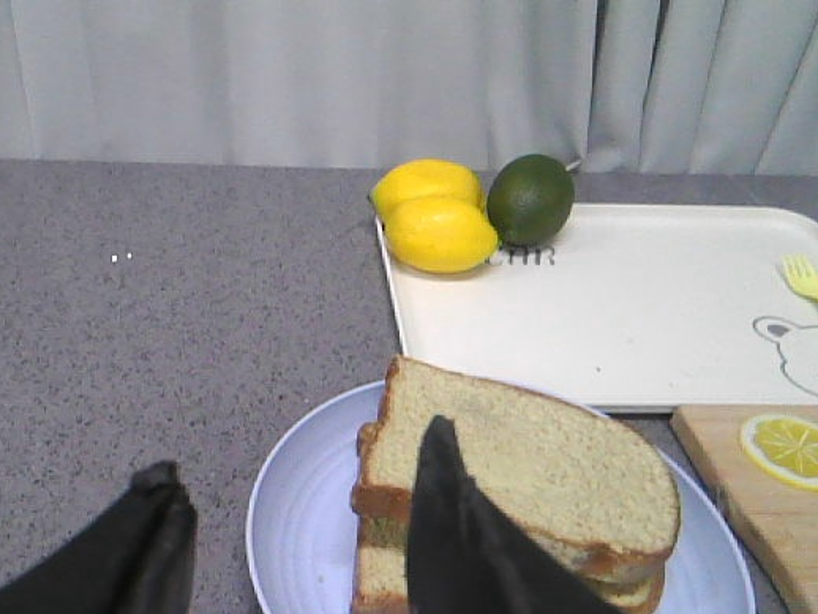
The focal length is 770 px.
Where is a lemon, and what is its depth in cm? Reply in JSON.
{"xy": [779, 442], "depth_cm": 42.9}
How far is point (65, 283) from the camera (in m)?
0.57
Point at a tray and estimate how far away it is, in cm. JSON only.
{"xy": [652, 308], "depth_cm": 56.5}
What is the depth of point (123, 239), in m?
0.62
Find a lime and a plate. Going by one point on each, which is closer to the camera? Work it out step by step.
Lime: pixel (529, 204), depth ~ 59.5 cm
Plate: pixel (302, 521), depth ~ 38.4 cm
Comparison: 38.4 < 59.5
Closer to the camera: plate
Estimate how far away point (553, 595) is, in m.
0.08
